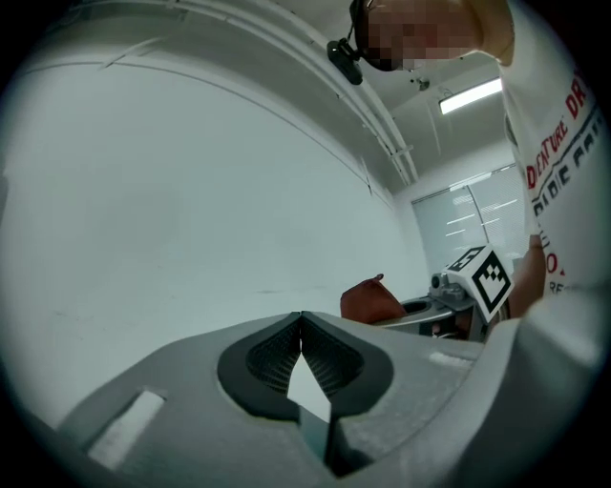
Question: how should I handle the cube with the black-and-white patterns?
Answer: Hold it by the edges, keep the patterns uncovered.

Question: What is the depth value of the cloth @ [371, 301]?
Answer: 0.17 metres

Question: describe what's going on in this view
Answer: A wrist-style fisheye view looks out over a grey gripper with black ridged fingers in a mostly white room. On the right, a person in a white shirt with red and black lettering is by another gripper-like device with a black-and-white marker cube. A reddish-brown item that looks soft is near that device.

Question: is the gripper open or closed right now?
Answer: It looks closed, with the fingertips meeting at the far end.

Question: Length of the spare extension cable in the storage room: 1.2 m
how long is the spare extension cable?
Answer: The spare extension cable is 1.2 m long.

